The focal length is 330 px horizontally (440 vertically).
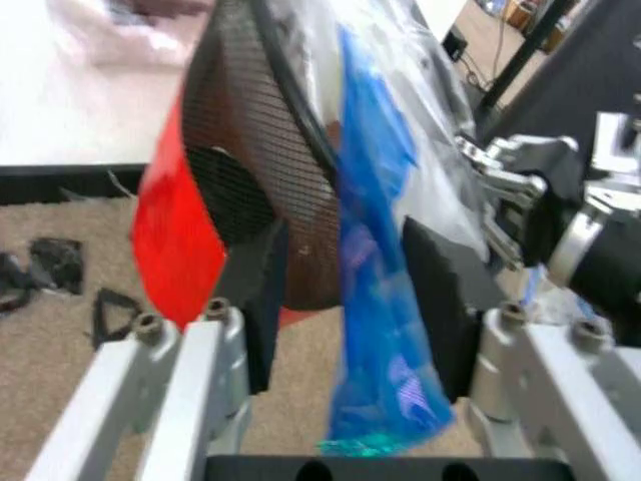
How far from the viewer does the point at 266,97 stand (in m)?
0.159

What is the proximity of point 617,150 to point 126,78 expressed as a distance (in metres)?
0.497

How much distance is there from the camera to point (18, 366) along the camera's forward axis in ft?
1.198

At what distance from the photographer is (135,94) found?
0.425 meters

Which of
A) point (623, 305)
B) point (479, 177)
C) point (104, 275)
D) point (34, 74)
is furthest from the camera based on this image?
point (104, 275)

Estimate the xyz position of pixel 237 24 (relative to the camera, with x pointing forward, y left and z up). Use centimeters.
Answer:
(16.1, 4.0, 8.2)

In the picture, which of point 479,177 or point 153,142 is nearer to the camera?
point 479,177

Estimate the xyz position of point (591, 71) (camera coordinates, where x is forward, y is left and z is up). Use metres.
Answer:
(0.588, -0.496, 0.237)

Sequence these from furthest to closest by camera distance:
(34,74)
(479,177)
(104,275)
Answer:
(104,275) → (34,74) → (479,177)

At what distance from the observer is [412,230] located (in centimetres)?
12.9

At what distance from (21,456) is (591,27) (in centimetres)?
95.7

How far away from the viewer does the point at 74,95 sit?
388 millimetres

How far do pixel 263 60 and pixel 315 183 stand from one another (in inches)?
1.96

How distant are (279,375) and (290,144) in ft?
1.313

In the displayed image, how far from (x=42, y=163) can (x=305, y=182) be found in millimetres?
445

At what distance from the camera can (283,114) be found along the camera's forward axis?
0.155 meters

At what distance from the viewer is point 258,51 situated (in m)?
0.153

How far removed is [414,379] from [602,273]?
0.516 ft

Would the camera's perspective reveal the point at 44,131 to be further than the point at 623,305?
Yes

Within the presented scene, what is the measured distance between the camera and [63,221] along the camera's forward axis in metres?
0.455

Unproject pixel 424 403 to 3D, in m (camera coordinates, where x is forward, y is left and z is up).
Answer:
(0.135, -0.044, -0.049)

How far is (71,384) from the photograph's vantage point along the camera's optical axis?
380 mm

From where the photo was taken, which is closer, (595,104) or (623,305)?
(623,305)
